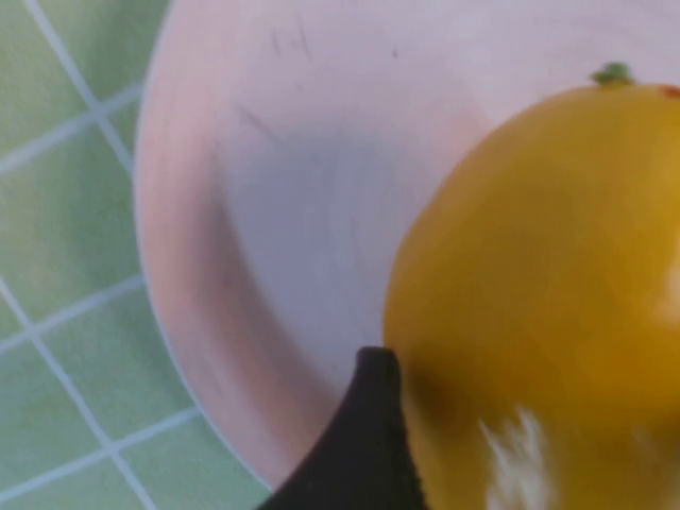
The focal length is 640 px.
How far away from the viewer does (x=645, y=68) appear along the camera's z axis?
0.148 metres

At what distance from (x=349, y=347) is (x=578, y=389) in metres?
0.085

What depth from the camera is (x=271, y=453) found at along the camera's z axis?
0.543ft

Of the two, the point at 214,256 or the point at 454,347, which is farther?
the point at 214,256

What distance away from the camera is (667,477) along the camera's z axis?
0.305ft

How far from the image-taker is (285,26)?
14.8 centimetres

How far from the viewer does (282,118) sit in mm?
154

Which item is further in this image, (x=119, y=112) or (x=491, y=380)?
(x=119, y=112)

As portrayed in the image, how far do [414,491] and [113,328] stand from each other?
0.127 m

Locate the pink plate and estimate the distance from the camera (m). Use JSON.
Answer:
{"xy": [277, 203], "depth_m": 0.161}

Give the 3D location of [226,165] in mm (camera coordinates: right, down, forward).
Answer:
(-27, -24, 158)

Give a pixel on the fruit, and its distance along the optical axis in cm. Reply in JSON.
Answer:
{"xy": [542, 276], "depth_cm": 9.3}

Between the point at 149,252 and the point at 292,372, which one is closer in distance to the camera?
the point at 149,252

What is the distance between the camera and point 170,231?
15.3 centimetres

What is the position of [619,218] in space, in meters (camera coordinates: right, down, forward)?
(0.039, -0.006, 0.089)

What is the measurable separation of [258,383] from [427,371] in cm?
7.6

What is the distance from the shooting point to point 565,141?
9.7 centimetres

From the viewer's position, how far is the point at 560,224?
9.3cm
